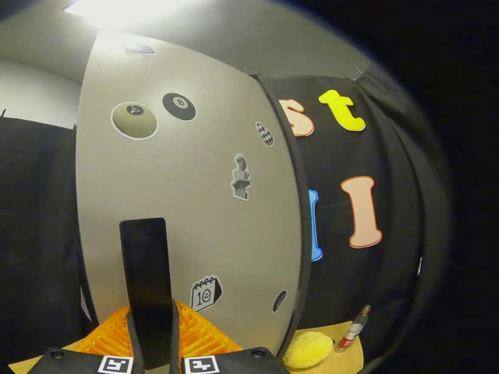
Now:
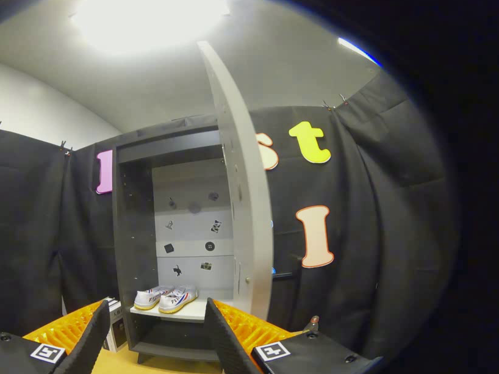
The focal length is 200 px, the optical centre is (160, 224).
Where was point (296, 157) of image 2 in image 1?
[332, 124]
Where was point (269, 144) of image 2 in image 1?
[301, 110]
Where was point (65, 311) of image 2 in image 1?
[85, 303]
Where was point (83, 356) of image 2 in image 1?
on the gripper
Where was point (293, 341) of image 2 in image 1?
on the gripper
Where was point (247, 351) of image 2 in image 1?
on the gripper
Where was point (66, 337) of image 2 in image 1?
on the gripper
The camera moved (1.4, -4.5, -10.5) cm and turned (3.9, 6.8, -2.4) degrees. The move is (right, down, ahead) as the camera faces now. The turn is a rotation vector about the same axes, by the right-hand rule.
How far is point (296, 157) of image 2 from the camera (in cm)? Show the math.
In image 1: (332, 124)
Lens distortion: too large to triangulate
Estimated depth: about 64.1 cm
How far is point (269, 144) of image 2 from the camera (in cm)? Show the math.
In image 1: (301, 110)
Lens distortion: too large to triangulate
Estimated depth: about 68.8 cm
